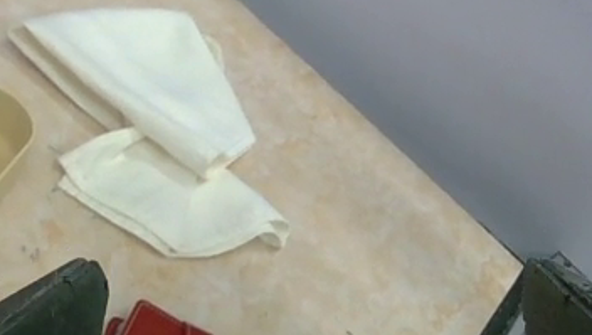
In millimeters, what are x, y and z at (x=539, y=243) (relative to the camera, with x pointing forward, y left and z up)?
(848, -286, -90)

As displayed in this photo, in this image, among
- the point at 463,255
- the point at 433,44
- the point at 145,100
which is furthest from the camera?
the point at 433,44

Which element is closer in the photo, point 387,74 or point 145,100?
point 145,100

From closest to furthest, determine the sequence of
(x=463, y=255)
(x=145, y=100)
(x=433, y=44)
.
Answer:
(x=145, y=100) < (x=463, y=255) < (x=433, y=44)

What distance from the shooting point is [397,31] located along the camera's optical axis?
0.857 meters

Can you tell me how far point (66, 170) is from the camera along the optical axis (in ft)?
1.738

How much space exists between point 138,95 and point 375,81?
373 millimetres

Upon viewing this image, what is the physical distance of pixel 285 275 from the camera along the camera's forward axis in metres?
0.585

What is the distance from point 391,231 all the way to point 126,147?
26.9 centimetres

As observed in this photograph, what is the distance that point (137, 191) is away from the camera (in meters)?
0.549

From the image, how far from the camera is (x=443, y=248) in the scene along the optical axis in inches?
28.67

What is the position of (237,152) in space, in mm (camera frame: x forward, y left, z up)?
(624, 50, 12)

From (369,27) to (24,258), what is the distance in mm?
534

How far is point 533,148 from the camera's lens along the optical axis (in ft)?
2.678

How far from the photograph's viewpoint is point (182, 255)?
1.740ft

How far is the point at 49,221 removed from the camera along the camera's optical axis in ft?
1.638

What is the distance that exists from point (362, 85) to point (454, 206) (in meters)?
0.200

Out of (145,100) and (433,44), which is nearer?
(145,100)

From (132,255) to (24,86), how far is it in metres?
0.173

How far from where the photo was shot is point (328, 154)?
2.429 feet

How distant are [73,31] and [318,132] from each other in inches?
10.48

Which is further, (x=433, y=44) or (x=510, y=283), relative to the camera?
(x=433, y=44)

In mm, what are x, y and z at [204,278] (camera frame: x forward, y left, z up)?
(536, 68, -82)
